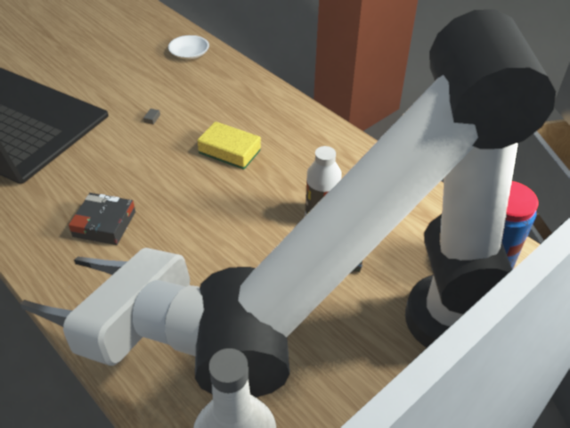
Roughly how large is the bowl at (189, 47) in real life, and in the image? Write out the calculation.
Real size ≈ 8.2 cm
Edges: (168, 47), (207, 47)
Size in pixels = 207 - 168 = 39 px
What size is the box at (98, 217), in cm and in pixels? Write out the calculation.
Real size ≈ 8.1 cm
Edges: (76, 213), (128, 223)
Size in pixels = √((128 - 76)² + (223 - 213)²) = 53 px
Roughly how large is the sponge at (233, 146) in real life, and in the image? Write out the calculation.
Real size ≈ 10.2 cm
Edges: (201, 135), (256, 154)
Size in pixels = √((256 - 201)² + (154 - 135)²) = 58 px
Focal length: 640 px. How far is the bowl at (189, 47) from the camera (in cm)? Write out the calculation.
Depth = focal length × real size / size in pixels = 640 × 8.2 / 39 = 134.6 cm
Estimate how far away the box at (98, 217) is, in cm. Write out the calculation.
Depth = focal length × real size / size in pixels = 640 × 8.1 / 53 = 97.8 cm
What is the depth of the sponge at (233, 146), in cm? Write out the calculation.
Depth = focal length × real size / size in pixels = 640 × 10.2 / 58 = 112.6 cm
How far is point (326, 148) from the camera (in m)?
0.95
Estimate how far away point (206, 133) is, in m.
1.13
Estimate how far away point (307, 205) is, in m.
1.00
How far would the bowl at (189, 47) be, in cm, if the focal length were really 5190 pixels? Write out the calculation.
Depth = focal length × real size / size in pixels = 5190 × 8.2 / 39 = 1091.2 cm
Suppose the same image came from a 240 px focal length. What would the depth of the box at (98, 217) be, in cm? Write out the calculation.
Depth = focal length × real size / size in pixels = 240 × 8.1 / 53 = 36.7 cm
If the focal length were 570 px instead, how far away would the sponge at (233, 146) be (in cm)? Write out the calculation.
Depth = focal length × real size / size in pixels = 570 × 10.2 / 58 = 100.2 cm
